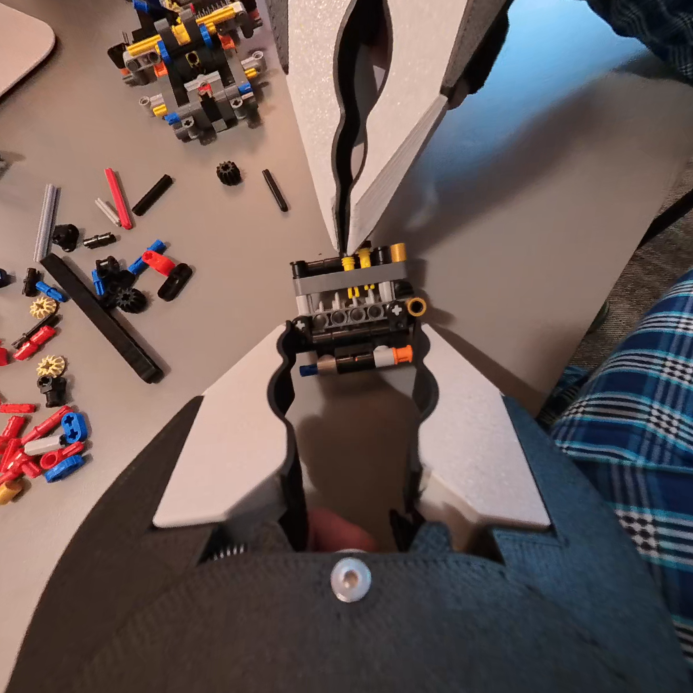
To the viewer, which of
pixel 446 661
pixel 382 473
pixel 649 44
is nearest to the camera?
pixel 446 661

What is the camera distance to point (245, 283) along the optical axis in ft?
0.587

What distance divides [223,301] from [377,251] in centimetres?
8.7

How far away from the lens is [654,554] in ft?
0.227

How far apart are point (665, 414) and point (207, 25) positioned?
1.003 feet

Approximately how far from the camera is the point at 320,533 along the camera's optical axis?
0.108 m

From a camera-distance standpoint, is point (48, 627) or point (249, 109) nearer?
point (48, 627)

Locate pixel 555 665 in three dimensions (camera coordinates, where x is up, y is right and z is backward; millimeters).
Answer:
(-41, 27, -39)

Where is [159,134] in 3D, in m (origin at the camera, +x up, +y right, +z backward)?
(0.138, -0.123, -0.219)

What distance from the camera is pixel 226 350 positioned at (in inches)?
6.58

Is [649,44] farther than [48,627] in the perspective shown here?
Yes

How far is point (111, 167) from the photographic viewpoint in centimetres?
20.9

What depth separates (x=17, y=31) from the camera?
258 millimetres

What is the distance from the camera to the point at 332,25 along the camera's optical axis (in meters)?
0.110

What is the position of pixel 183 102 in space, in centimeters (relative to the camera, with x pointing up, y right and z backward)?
(15.9, -10.6, -21.9)

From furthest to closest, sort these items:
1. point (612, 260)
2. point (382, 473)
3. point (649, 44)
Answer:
point (649, 44) → point (612, 260) → point (382, 473)

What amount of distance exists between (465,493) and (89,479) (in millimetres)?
173

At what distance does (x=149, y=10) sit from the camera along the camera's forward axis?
23.3cm

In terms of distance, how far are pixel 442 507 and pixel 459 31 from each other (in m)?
0.132

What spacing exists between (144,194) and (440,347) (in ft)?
0.672

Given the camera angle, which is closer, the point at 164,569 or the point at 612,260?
the point at 164,569

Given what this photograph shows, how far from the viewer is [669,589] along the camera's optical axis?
0.216 ft

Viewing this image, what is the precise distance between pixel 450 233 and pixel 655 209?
0.113m
